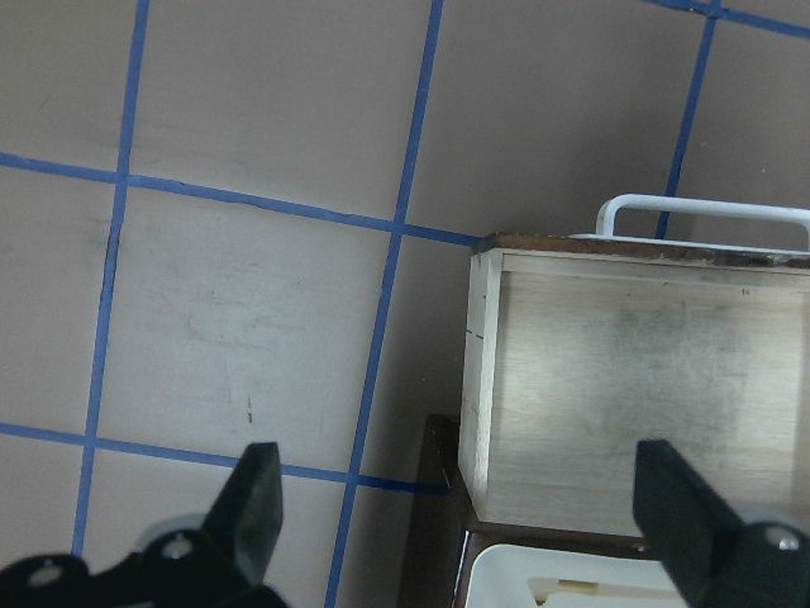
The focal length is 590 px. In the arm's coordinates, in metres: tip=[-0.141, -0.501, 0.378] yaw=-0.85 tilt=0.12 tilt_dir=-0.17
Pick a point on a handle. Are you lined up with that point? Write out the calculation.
Handle: at (628, 202)
Spot straight below the gripper: (397, 292)
Offset right in the image ~ 0.146 m
Offset up in the image ~ 0.073 m
Image right, in the arm's axes = (cos(yaw), sin(yaw)) = (cos(-0.85), sin(-0.85)) = (0.660, -0.751)
Image up, in the arm's axes = (-sin(yaw), cos(yaw)) = (0.751, 0.660)
Move = offset right * image right + offset up * image up = 0.146 * (0.660, -0.751) + 0.073 * (0.751, 0.660) = (0.151, -0.061) m
New position = tip + move = (-0.141, -0.501) + (0.151, -0.061) = (0.010, -0.562) m
Distance to move = sqrt(0.151**2 + (-0.061)**2) = 0.163 m
Lined up (within 0.02 m)? 0.163 >= 0.02, so no
